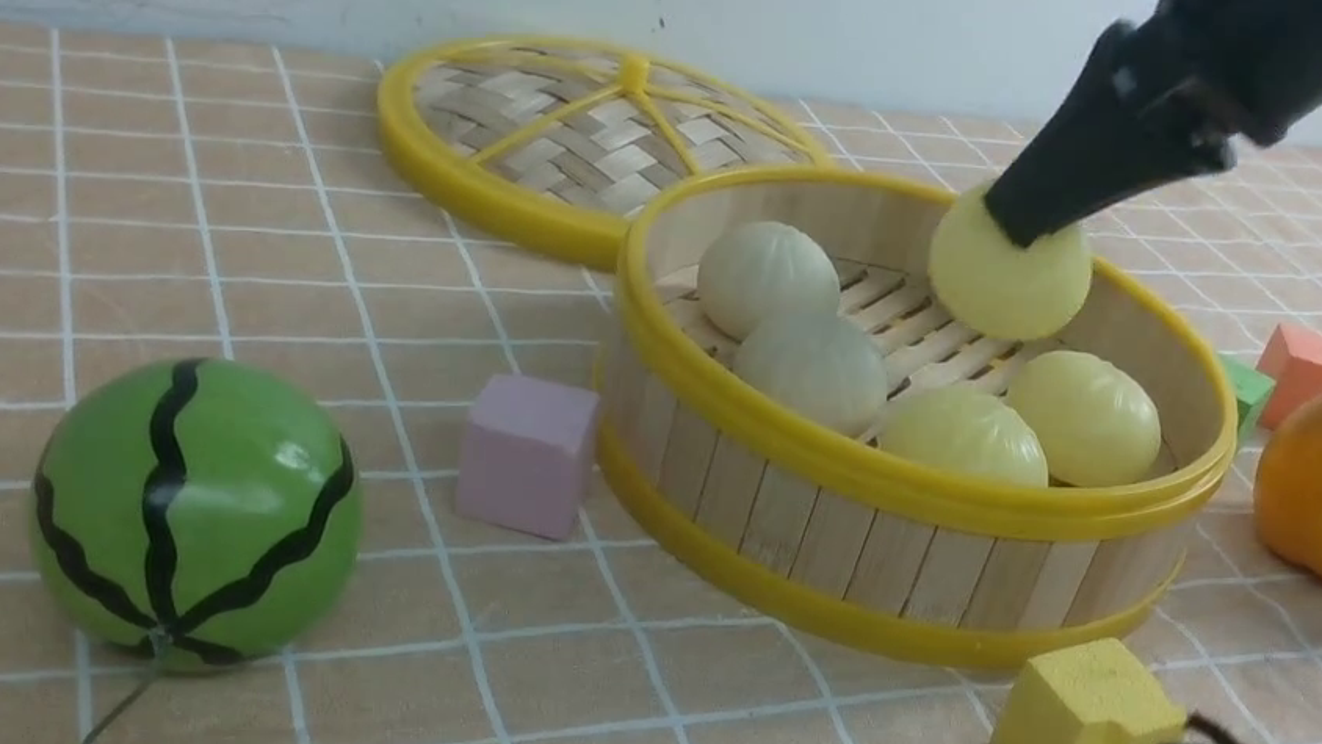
<question>How about the pink cube @ [530, 426], does it exceed 0.02 m across? Return a boolean.</question>
<answer>True</answer>
<question>what is distance of the pink cube @ [530, 426] to the camera
Reply in plain English.</question>
<answer>Relative to the camera, the pink cube @ [530, 426] sits at a depth of 0.422 m.</answer>
<question>How far back from the lens is the yellow bun @ [1011, 290]? Reply in plain English.</question>
<answer>The distance between the lens and the yellow bun @ [1011, 290] is 0.515 m.</answer>
